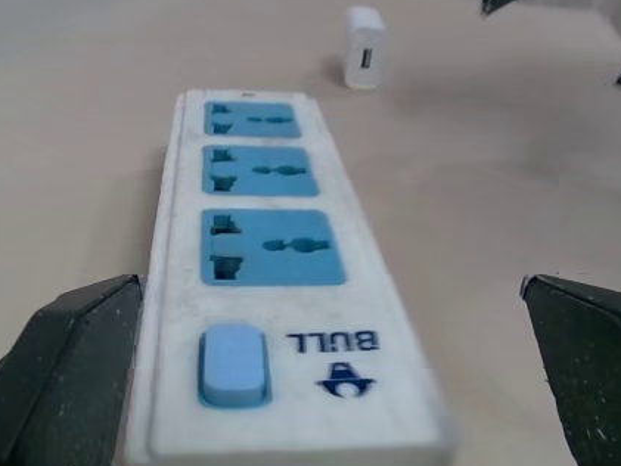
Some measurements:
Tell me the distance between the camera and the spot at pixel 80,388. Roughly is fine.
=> Approx. 70 millimeters
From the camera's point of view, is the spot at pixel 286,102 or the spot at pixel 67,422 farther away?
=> The spot at pixel 286,102
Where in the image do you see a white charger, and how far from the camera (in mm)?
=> 365,47, 328 millimeters
